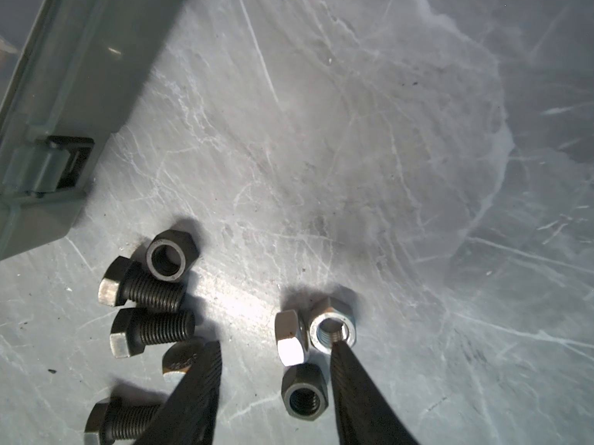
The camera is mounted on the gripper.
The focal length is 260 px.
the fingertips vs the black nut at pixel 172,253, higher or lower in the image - Lower.
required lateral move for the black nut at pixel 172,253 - Left.
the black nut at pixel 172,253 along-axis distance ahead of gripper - 2.5 in.
